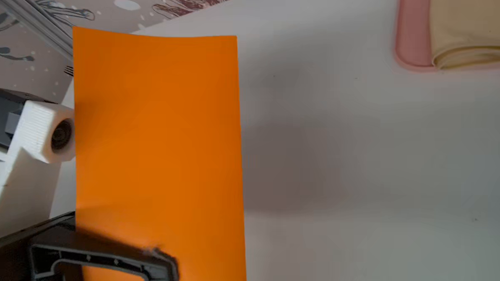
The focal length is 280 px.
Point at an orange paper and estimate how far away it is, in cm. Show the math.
Location: (156, 89)
Opposite edges: (76, 217), (242, 211)
Size in the image = sqrt((242 - 76)**2 + (217 - 211)**2) = 166 px
Real size ~ 10.2 cm
Distance = focal length * real size / size in the image = 280 * 10.2 / 166 = 17.2 cm
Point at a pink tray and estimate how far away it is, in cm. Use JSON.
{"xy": [413, 42], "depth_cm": 33.9}
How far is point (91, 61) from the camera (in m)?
0.170
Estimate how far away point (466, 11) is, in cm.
31.4
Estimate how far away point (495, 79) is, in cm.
28.7
